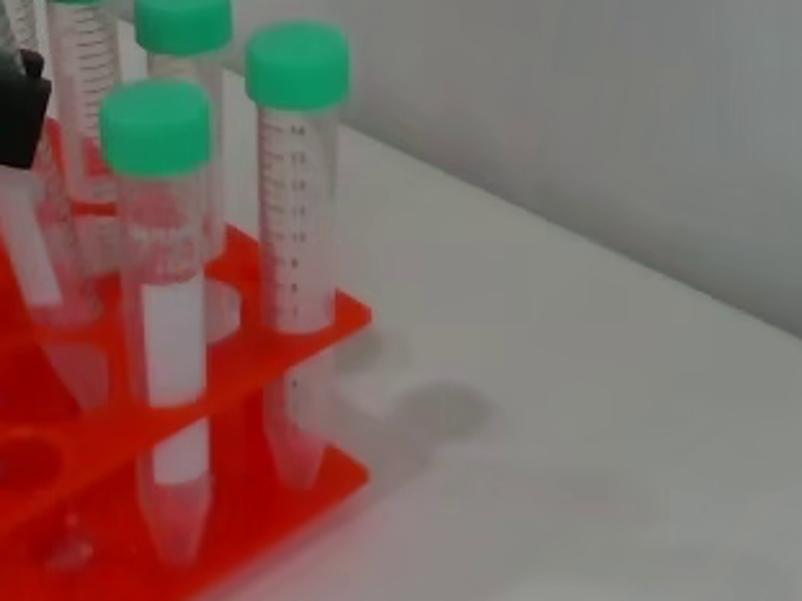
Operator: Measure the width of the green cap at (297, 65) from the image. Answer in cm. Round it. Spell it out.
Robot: Two centimetres.
